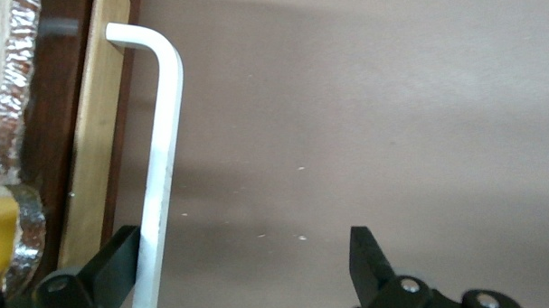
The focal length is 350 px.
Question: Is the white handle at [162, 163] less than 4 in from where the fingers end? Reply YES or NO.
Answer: YES

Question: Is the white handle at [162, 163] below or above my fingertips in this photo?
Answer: above

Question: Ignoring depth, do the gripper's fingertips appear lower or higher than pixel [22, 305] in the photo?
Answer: higher

